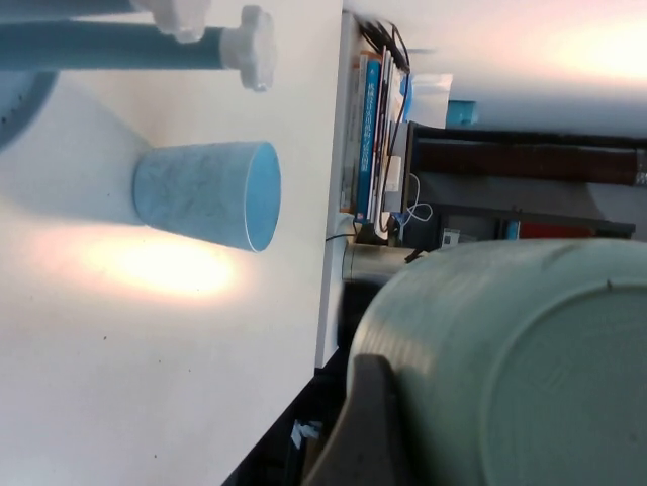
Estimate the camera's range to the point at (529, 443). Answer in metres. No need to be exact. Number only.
0.08
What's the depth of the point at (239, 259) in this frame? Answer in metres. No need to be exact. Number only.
0.65
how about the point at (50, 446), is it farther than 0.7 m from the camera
No
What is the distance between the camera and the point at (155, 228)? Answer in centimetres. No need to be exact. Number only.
46
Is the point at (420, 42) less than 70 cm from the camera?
No
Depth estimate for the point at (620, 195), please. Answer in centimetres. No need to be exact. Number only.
257
